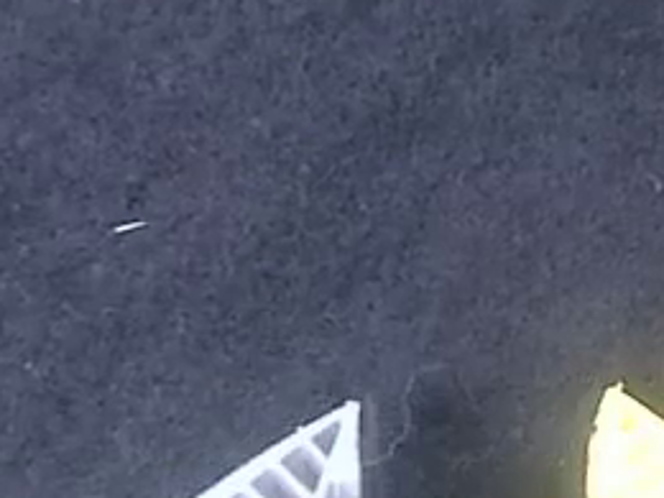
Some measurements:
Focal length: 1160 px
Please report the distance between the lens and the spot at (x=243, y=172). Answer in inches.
Estimated at 5.3 inches.
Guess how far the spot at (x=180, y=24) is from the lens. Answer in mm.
About 135 millimetres.
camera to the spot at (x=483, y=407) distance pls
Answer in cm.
It's roughly 13.7 centimetres from the lens.
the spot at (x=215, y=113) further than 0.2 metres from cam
no
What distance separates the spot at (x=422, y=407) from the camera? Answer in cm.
13.7 centimetres, roughly.
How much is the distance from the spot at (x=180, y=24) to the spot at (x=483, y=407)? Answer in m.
Looks like 0.056 metres.
